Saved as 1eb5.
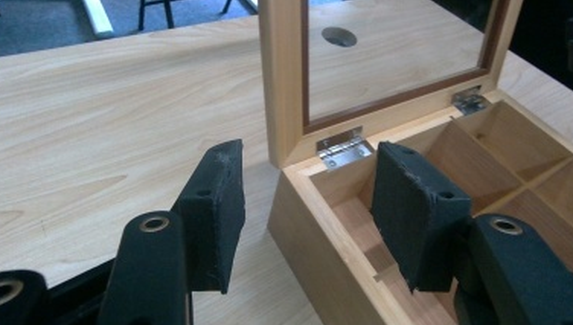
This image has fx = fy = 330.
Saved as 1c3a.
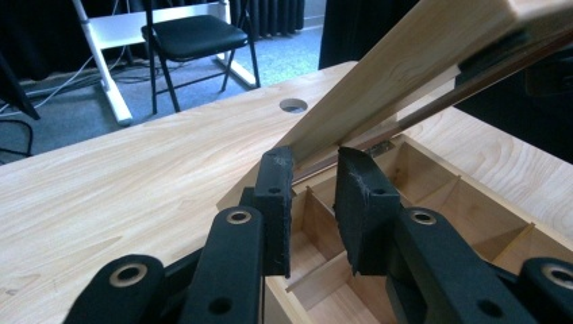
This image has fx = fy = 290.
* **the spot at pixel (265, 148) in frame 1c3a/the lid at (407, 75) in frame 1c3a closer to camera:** the lid at (407, 75) in frame 1c3a
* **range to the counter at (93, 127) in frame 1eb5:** 0.289 m
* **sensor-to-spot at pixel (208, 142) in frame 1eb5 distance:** 0.299 m
